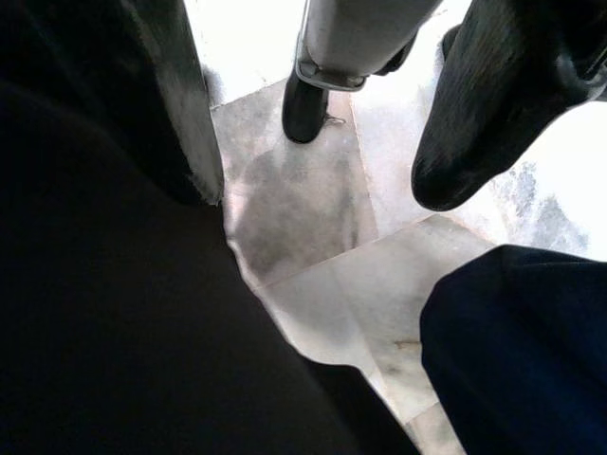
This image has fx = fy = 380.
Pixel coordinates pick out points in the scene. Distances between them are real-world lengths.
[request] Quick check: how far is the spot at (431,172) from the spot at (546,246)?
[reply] 29.4 in
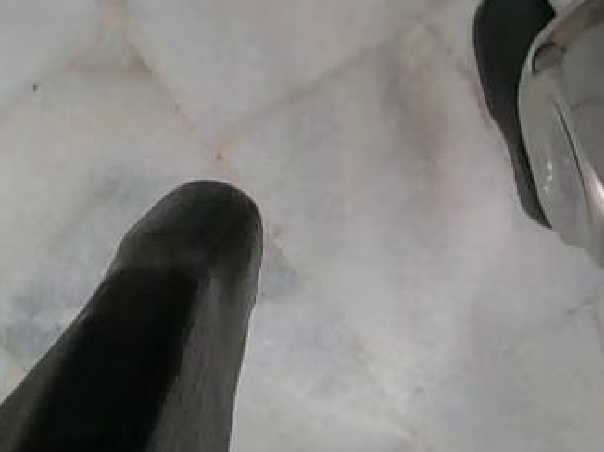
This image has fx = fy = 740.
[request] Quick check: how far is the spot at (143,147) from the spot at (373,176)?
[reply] 7.2 in
